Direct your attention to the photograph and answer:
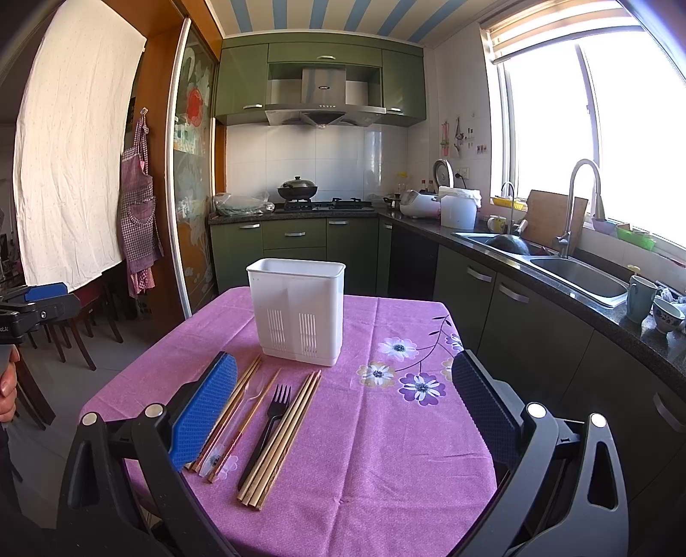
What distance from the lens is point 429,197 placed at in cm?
152.7

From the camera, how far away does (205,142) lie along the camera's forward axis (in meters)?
1.594

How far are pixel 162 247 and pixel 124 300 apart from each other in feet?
3.908

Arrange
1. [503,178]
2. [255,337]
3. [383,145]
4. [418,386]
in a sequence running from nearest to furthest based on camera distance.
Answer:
[418,386] → [255,337] → [503,178] → [383,145]

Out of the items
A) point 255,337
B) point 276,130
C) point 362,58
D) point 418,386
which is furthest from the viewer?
point 276,130

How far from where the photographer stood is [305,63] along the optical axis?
1562 millimetres

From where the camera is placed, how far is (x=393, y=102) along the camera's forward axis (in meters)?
1.778

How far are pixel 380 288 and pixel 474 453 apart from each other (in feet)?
5.979

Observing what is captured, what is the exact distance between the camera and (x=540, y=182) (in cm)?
111.5

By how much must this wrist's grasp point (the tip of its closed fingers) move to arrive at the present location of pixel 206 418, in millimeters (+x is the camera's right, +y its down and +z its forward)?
(-51, 14, -49)

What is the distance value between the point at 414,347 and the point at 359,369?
12.1cm

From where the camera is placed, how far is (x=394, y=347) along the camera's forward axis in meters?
0.463

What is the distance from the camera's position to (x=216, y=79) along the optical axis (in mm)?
1464

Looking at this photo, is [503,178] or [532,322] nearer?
[532,322]

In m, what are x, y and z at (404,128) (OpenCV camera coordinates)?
(0.632, -1.518, 2.236)

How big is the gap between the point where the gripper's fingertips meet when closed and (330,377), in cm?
28.2

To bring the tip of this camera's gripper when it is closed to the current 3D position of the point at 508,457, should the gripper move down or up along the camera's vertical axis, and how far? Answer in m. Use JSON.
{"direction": "down", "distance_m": 0.017}

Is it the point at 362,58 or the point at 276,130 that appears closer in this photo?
the point at 362,58

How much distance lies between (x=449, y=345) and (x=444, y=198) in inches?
42.12

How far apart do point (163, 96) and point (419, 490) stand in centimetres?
175.9

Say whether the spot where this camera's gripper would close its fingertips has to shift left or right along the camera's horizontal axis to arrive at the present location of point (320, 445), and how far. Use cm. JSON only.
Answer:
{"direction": "left", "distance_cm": 2.6}

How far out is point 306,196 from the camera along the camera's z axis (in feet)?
6.578

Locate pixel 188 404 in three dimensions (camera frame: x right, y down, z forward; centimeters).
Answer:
(-5.2, 4.1, 7.2)

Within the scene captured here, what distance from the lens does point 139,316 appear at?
188.1 cm

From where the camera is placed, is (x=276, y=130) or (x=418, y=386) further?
(x=276, y=130)

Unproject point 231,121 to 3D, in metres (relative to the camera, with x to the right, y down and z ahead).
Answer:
(-0.935, -1.381, 1.808)

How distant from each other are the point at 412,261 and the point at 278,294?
1.163 meters
